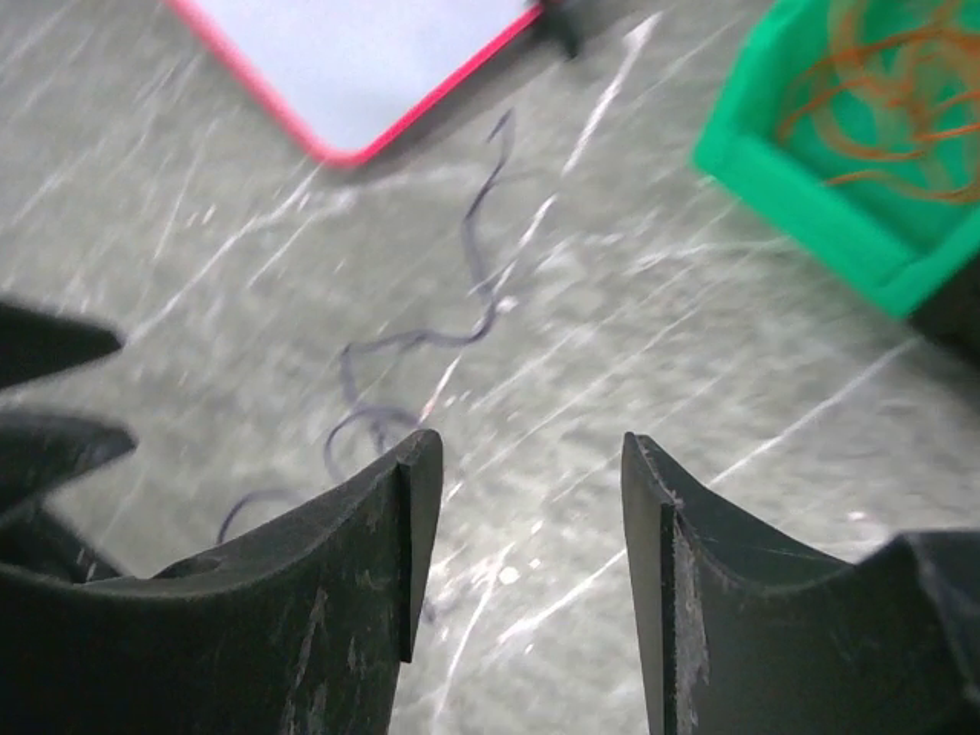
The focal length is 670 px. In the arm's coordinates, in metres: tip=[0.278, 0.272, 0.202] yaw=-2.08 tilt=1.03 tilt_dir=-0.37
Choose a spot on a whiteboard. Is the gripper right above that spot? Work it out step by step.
Whiteboard: at (348, 65)
Going straight down, the gripper lands at: (634, 454)
Offset right in the picture ~ -0.142 m
Offset up in the picture ~ 0.203 m
Picture right, in the arm's axes = (cos(yaw), sin(yaw)) = (cos(-2.08), sin(-2.08)) = (-0.487, -0.873)
Picture up, in the arm's axes = (-sin(yaw), cos(yaw)) = (0.873, -0.487)
Move = offset right * picture right + offset up * picture up = -0.142 * (-0.487, -0.873) + 0.203 * (0.873, -0.487) = (0.246, 0.025) m
New position = tip + move = (0.278, 0.272) + (0.246, 0.025) = (0.524, 0.297) m
Length of the move = sqrt(0.246**2 + 0.025**2) = 0.247 m
Lined up (within 0.02 m)? 0.247 >= 0.02, so no
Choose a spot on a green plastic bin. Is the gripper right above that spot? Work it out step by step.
Green plastic bin: at (895, 241)
Going straight down, the gripper lands at: (634, 454)
Offset right in the picture ~ 0.115 m
Offset up in the picture ~ 0.087 m
Picture right, in the arm's axes = (cos(yaw), sin(yaw)) = (cos(-2.08), sin(-2.08)) = (-0.487, -0.873)
Picture up, in the arm's axes = (-sin(yaw), cos(yaw)) = (0.873, -0.487)
Move = offset right * picture right + offset up * picture up = 0.115 * (-0.487, -0.873) + 0.087 * (0.873, -0.487) = (0.020, -0.143) m
New position = tip + move = (0.278, 0.272) + (0.020, -0.143) = (0.298, 0.129) m
Length of the move = sqrt(0.020**2 + (-0.143)**2) = 0.144 m
Lined up (within 0.02 m)? 0.144 >= 0.02, so no
